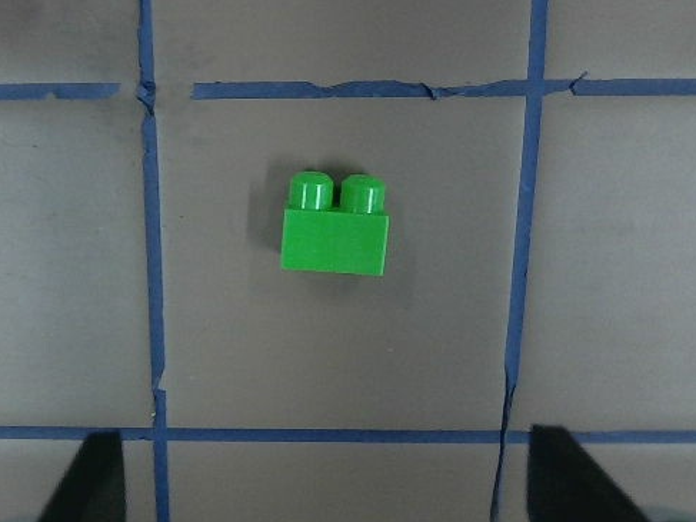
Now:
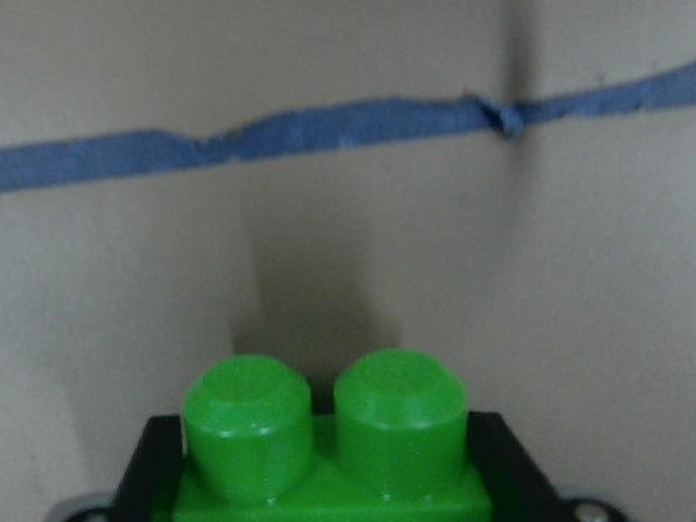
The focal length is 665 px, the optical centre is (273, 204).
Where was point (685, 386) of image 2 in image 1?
[497, 210]
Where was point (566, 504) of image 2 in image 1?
on the gripper
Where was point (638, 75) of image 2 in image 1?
[481, 83]
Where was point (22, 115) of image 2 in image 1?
[261, 70]
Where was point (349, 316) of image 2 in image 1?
[368, 164]
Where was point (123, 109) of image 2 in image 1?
[298, 73]
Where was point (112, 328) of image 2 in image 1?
[277, 157]
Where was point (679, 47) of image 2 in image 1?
[496, 75]
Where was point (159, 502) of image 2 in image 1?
on the gripper
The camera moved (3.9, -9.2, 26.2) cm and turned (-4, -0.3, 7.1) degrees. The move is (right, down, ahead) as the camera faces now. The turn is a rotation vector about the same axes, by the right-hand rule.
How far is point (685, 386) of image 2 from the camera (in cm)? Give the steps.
In image 1: (497, 210)
Lens distortion: small
Corrected for the turn = (497, 210) rotated by (4, 0.3, -7.1) degrees = (498, 135)
Shift in y = 135 − 386 = -251 px
Pixels from centre = 135 − 204 = -69 px
Depth = (focal length × move down − pixels from centre × move ahead) ÷ shift = (665 × (-9.2) − (-69) × 26.2) ÷ (-251) = (-6118 − (-1807.8)) ÷ (-251) = -4310.2 ÷ (-251) = 17.2 cm
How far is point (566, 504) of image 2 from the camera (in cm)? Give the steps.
In image 1: it moves with the camera, so can't triangulate
Estimated depth ≈ 11.0 cm
